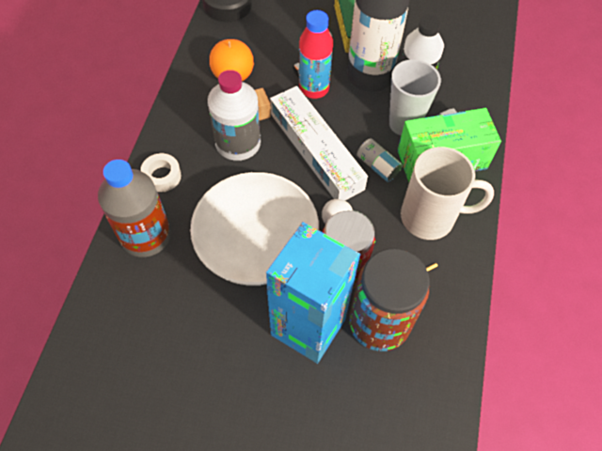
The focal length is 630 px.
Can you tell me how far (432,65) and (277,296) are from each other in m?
0.461

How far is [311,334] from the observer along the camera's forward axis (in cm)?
70.6

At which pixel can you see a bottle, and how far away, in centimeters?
[234, 116], 84.3 centimeters

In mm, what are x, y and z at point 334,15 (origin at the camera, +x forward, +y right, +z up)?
(1075, 58, 362)

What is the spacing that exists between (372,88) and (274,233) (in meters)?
0.299

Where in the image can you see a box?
[309, 290]

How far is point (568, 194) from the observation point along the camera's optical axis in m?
1.769

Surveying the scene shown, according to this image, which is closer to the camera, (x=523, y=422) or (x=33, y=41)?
(x=523, y=422)

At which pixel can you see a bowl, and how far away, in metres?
(248, 225), 0.874 metres

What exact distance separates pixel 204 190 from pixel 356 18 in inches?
12.94

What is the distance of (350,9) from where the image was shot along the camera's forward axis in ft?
3.372

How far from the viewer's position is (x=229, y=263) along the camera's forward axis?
0.841 meters

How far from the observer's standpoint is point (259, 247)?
2.814ft

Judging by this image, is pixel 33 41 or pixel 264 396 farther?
pixel 33 41

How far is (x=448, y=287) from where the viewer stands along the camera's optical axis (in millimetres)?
837

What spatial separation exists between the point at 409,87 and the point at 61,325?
58.5 centimetres

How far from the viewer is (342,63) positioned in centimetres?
102.4

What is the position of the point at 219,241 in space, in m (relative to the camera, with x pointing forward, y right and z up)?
(0.856, -0.110, -0.022)

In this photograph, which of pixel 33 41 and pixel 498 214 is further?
pixel 33 41

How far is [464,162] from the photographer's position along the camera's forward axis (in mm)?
805
